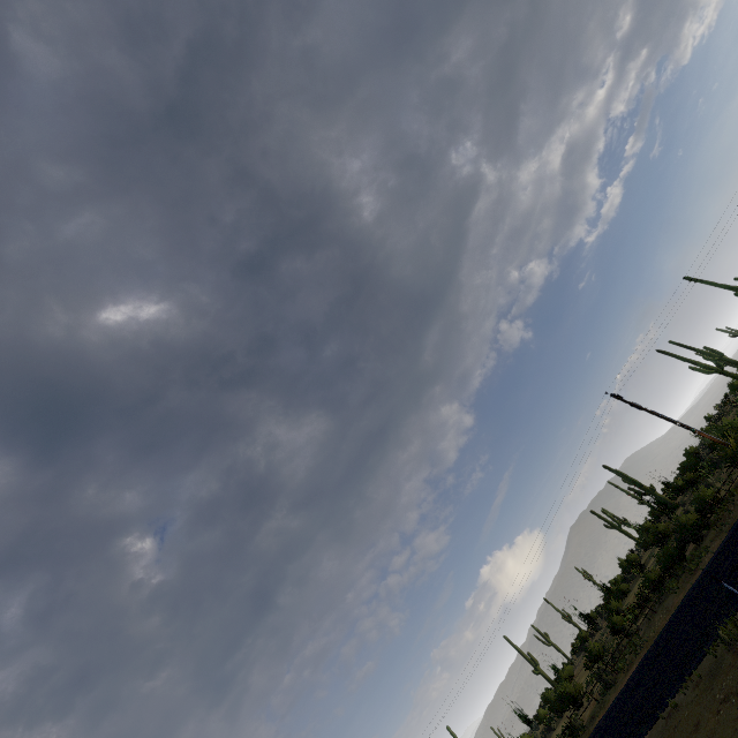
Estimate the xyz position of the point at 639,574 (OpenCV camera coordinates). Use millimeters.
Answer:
(31534, 24003, 43031)

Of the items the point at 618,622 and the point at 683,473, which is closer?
the point at 618,622

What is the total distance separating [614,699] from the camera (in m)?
21.9

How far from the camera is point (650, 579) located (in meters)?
25.2

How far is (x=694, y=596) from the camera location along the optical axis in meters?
17.9

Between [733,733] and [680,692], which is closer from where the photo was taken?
[733,733]

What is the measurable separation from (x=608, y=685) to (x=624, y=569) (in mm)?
40006

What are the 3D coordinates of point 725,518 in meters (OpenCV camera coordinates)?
(20.01, 8.37, 20.69)

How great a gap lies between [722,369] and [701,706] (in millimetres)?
48077

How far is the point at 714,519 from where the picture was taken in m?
23.4

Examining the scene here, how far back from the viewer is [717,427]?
107ft

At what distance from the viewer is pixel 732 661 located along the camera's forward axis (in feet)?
36.3

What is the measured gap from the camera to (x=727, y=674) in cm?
1098

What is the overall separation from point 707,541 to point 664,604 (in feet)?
15.7

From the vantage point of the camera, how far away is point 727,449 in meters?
22.9

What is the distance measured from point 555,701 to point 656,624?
26.1 metres

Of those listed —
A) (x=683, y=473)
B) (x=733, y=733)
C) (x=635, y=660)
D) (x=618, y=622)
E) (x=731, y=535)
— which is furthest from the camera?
(x=683, y=473)

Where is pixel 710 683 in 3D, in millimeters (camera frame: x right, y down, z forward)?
(10706, 9840, 11555)

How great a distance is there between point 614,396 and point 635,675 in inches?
656

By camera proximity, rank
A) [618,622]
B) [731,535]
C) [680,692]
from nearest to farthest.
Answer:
1. [680,692]
2. [731,535]
3. [618,622]

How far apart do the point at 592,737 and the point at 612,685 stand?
343 centimetres

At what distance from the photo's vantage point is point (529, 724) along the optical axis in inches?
2403

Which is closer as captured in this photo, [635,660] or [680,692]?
[680,692]
